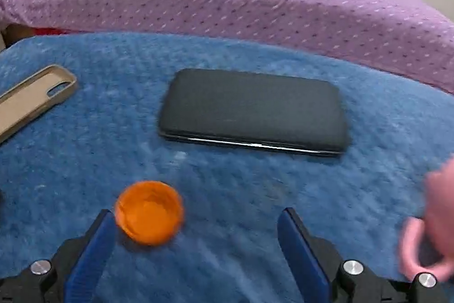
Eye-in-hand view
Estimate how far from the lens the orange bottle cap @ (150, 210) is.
0.168 m

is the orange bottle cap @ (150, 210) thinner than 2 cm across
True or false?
false

